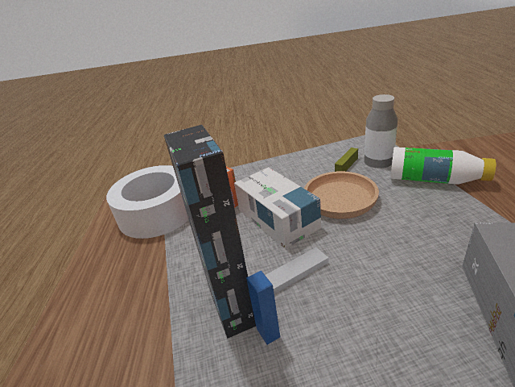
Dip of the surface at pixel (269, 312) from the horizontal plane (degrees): 90
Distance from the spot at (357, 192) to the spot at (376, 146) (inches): 3.4
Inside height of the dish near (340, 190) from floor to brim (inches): 0.5
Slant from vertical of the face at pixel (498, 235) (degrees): 90
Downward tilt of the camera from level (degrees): 34
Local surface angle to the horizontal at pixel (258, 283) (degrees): 0
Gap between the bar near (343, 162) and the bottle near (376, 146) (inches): 0.4
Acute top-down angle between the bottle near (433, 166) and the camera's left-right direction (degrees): 21
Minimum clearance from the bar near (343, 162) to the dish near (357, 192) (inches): 0.6
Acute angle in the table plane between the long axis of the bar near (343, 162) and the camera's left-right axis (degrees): 53
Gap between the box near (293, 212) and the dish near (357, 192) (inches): 0.4
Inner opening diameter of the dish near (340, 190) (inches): 3.6
